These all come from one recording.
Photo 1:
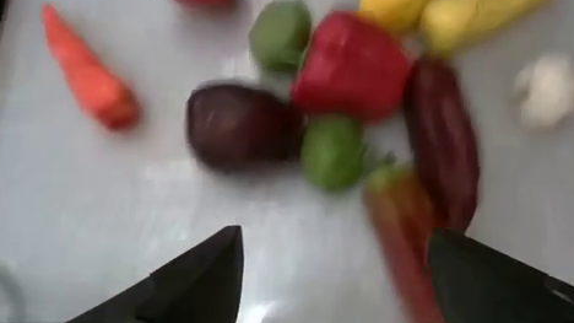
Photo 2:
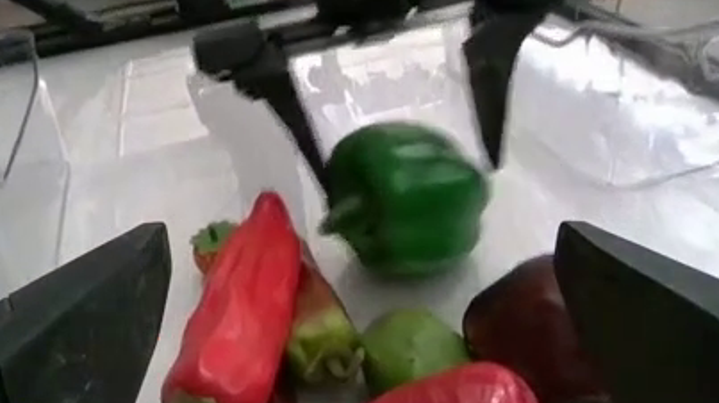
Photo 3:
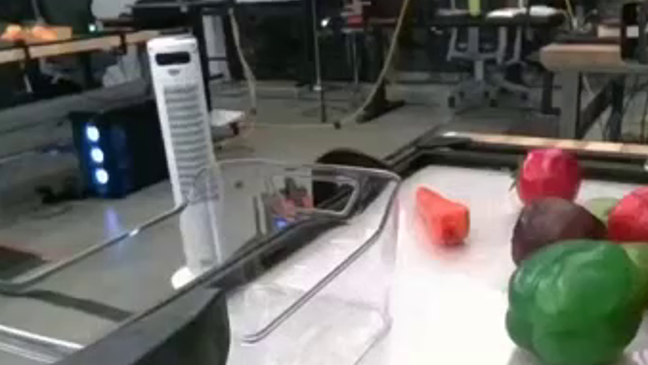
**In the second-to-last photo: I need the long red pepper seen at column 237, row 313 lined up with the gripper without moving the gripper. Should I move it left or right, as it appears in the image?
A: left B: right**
B

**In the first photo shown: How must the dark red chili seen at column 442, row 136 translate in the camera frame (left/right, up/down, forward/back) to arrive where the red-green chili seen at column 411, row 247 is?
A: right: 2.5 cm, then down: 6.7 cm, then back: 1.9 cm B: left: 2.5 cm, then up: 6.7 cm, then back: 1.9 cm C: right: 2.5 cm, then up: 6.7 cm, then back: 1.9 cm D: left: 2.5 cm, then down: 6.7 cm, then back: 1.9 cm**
D

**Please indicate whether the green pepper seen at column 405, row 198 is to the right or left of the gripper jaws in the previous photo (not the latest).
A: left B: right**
B

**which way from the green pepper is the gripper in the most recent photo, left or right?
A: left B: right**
A

